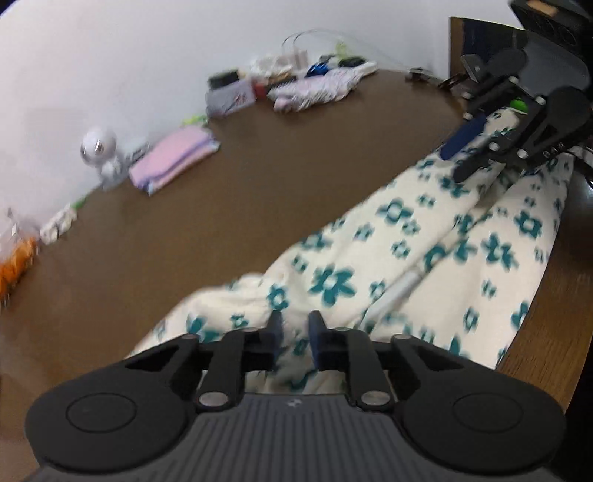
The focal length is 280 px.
As for the surface at x=143, y=308 and the surface at x=288, y=141, the farther away is the surface at x=288, y=141.
The 3D distance between the surface at x=253, y=336 and the surface at x=280, y=57 comes to 67.7 cm.
From the lens, the surface at x=218, y=239 is about 29.0 cm away.
